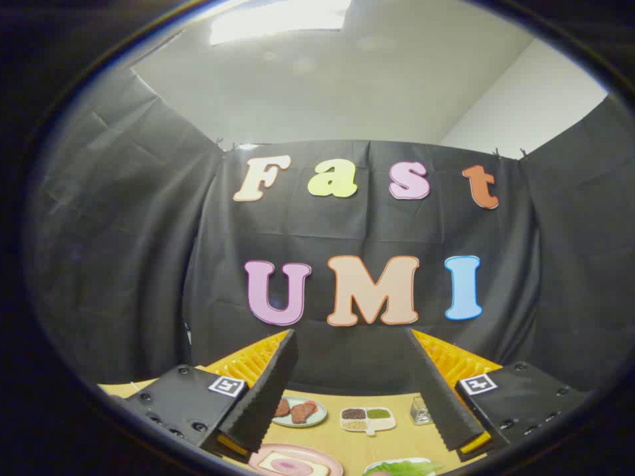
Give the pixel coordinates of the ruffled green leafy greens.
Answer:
(405, 468)

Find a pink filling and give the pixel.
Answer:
(293, 465)

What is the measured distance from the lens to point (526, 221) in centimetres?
67.1

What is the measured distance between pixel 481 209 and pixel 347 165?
70.2 cm

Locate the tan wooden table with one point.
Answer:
(391, 439)

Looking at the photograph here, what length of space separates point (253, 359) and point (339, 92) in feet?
7.773

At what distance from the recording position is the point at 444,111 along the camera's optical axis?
63.72 inches

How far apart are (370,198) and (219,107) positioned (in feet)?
7.640

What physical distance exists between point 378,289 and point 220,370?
2.621ft

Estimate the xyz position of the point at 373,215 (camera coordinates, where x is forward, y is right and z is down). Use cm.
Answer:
(91.2, 23.9, -11.5)

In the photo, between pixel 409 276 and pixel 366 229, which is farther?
pixel 366 229

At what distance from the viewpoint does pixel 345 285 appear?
0.840 m

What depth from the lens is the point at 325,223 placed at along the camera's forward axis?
94.4 cm

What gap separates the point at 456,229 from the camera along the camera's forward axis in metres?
0.799

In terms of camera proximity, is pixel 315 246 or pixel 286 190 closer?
pixel 315 246

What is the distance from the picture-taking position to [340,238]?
2.975 ft

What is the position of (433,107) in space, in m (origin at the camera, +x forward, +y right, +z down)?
(1.614, 1.105, -1.599)

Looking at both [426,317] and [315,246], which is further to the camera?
[315,246]

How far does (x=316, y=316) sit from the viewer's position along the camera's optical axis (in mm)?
829

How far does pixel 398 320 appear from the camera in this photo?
2.457 feet
